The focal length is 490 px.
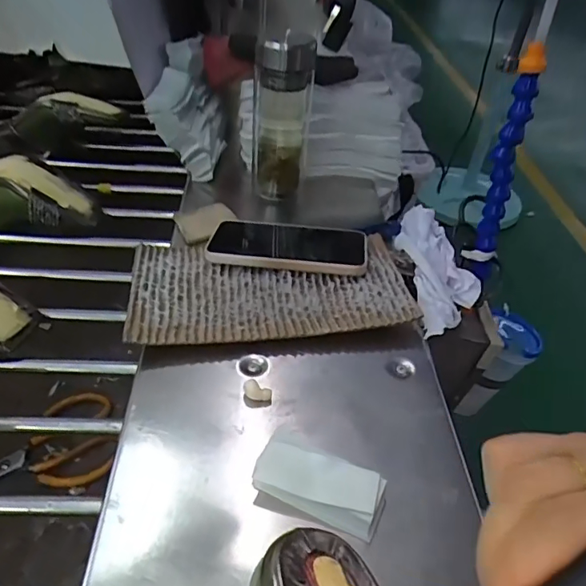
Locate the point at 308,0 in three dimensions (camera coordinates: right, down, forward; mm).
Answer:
(22, -421, 702)

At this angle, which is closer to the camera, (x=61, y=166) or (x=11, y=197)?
(x=11, y=197)

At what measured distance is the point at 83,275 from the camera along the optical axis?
1.764 ft

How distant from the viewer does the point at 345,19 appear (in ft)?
2.19

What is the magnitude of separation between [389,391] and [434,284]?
123mm

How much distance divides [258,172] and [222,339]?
258 millimetres

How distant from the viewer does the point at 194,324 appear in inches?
16.36

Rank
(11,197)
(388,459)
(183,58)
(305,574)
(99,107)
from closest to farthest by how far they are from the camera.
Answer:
(305,574), (388,459), (11,197), (183,58), (99,107)

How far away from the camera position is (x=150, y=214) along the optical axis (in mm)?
621

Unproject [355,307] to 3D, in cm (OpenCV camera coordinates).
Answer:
(5.6, 1.3, 43.9)

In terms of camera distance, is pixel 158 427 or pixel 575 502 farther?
pixel 158 427

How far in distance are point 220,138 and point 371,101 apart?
0.675 ft

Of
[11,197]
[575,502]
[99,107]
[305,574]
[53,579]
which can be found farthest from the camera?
[99,107]

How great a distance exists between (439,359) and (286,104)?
0.33 meters

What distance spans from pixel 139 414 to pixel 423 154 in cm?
110.4

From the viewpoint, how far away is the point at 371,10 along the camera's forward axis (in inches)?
54.16

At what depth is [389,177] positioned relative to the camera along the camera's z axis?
648 mm

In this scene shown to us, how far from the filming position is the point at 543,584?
6.08 inches

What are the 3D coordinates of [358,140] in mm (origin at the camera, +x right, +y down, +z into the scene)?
(85, -200, 639)

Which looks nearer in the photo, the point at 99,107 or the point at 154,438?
the point at 154,438

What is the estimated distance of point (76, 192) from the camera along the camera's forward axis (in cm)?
59.8

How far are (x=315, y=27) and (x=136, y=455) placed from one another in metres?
0.64

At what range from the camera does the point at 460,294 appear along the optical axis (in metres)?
0.48
